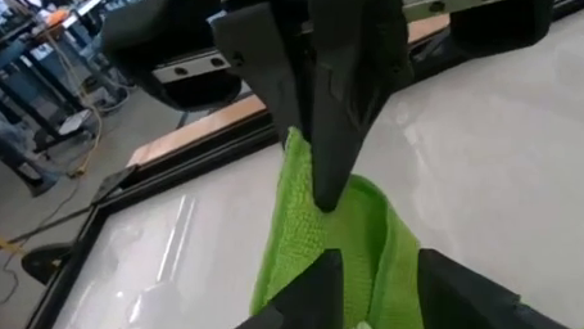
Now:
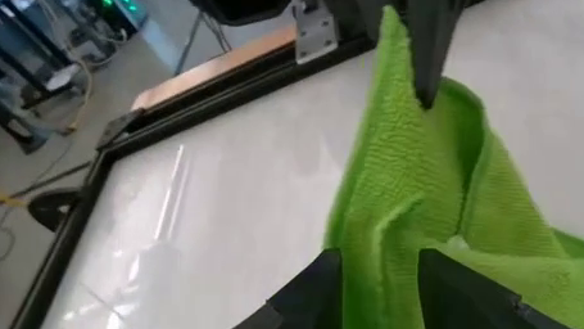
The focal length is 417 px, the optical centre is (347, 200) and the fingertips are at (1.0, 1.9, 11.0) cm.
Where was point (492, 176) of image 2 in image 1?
[399, 263]
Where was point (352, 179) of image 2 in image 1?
[267, 271]
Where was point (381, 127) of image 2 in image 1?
[286, 230]
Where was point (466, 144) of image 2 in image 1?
[374, 235]
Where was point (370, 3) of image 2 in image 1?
[283, 120]
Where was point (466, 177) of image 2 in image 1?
[374, 266]
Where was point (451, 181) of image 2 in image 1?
[359, 270]
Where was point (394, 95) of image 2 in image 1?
[295, 204]
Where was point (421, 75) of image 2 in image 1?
[319, 187]
